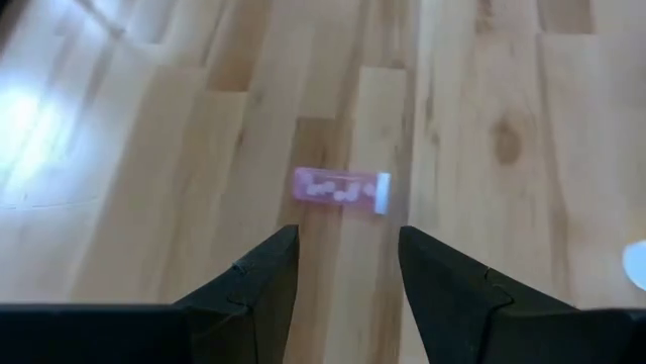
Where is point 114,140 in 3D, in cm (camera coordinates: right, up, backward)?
(-17.1, 3.6, -26.3)

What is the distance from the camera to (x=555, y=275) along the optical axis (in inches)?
7.83

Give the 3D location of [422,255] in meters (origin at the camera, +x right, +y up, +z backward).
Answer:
(0.026, -0.019, -0.087)

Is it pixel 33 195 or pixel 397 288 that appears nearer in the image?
pixel 397 288

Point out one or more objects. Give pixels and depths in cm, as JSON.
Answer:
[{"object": "pink bottle", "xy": [342, 190], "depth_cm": 22.5}]

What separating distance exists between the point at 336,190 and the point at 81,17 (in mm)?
307

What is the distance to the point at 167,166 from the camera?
0.250 meters

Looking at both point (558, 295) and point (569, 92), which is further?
point (569, 92)

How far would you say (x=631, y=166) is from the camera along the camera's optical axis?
8.47 inches

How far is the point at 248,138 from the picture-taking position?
0.251 m

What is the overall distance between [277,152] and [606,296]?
9.00 inches

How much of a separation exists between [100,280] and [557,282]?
0.301 metres

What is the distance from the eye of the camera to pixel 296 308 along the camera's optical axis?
20.8 cm

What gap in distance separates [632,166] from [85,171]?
0.396m

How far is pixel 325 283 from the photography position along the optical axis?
0.694 feet

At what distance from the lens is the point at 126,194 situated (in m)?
0.246

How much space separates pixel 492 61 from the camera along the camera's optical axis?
0.827 ft

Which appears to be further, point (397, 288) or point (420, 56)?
point (420, 56)
